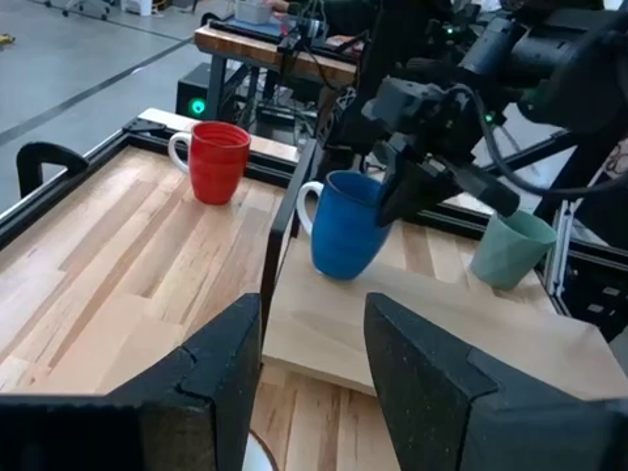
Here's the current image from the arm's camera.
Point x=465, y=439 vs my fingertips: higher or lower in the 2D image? In the 2D image, point x=465, y=439 appears lower than the fingertips.
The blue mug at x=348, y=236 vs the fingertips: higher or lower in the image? In the image, the blue mug at x=348, y=236 appears higher than the fingertips.
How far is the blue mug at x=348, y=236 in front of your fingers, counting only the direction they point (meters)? 0.324 m ahead.
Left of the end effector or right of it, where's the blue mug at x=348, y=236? That's right.
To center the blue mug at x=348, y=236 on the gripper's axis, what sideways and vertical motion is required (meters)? You'd move 0.061 m to the right and 0.094 m down.
